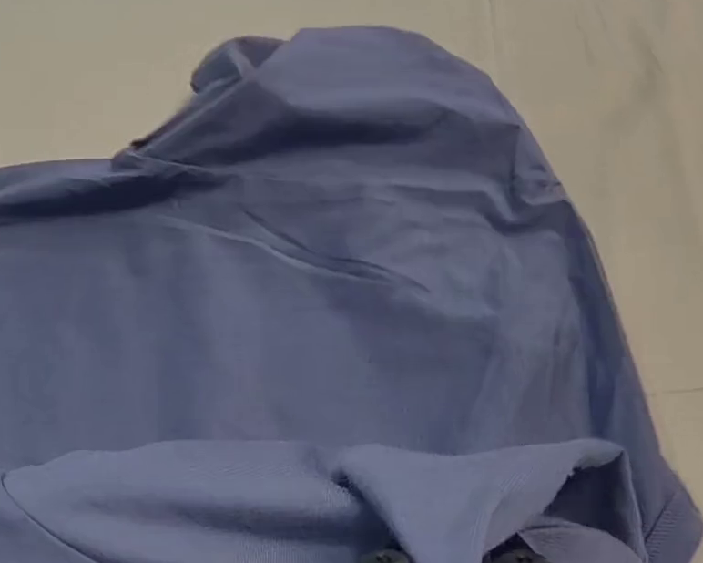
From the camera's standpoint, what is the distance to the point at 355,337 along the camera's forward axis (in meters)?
0.187

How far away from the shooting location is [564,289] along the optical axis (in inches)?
7.28

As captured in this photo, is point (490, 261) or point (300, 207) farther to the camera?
point (300, 207)

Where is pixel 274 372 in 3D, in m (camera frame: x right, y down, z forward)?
(-0.028, 0.032, 0.186)

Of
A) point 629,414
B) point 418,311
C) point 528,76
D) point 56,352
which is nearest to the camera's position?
point 629,414

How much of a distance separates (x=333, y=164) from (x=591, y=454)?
16.1 cm

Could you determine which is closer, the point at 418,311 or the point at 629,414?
the point at 629,414

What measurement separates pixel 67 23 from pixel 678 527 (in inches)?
23.98

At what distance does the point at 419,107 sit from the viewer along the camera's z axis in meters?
0.221

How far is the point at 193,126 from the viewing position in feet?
0.756

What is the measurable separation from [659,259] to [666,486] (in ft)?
0.339

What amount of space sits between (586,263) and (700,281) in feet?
0.186

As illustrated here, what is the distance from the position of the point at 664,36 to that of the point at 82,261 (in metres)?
0.388

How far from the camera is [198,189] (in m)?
0.238

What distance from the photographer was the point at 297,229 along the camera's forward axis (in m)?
0.216

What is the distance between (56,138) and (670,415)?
0.384m

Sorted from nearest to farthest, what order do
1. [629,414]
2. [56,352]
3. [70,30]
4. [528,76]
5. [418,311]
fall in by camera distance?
[629,414]
[418,311]
[56,352]
[528,76]
[70,30]

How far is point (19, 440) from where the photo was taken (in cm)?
18.8

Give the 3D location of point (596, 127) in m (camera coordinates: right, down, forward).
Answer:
(0.128, -0.084, 0.247)

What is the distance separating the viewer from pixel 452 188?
215mm

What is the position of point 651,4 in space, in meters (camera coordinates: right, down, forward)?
(0.225, -0.227, 0.325)

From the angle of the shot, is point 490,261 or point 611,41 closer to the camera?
point 490,261

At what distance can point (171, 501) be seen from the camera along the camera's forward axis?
0.456 feet
